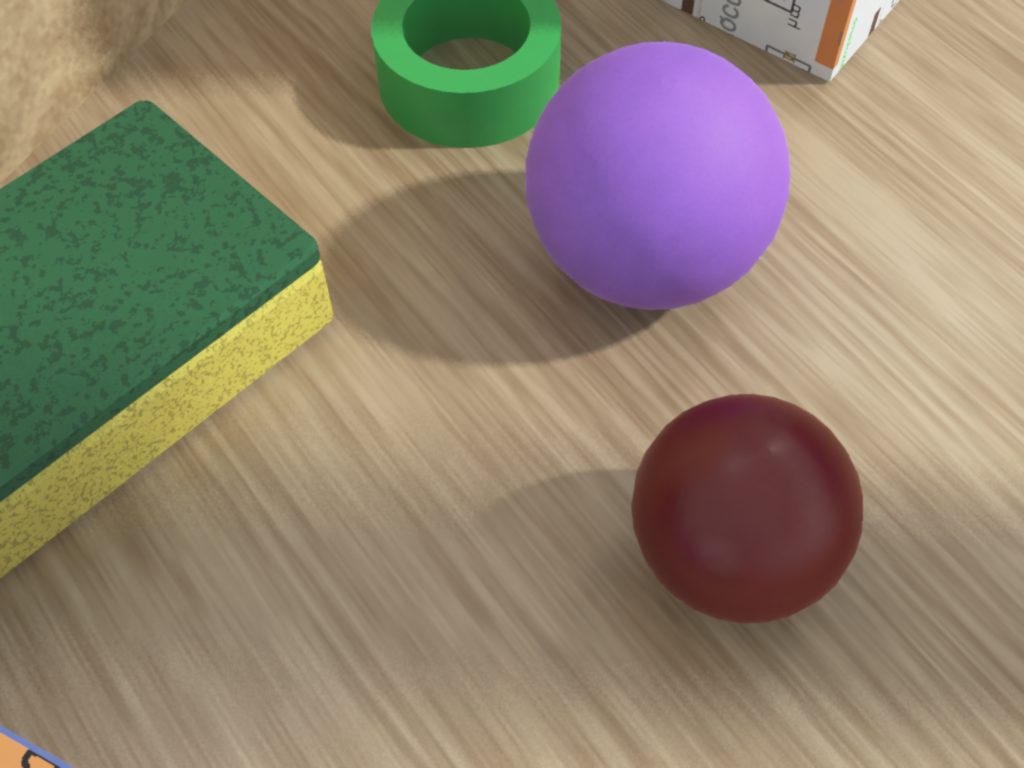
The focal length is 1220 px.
I need the width of the ball near [657, 175].
A) 2.5 cm B) 5.4 cm C) 11.9 cm
-> B)
farther from camera: the ball near [657, 175] or the roll of tape?
A) the ball B) the roll of tape
-> B)
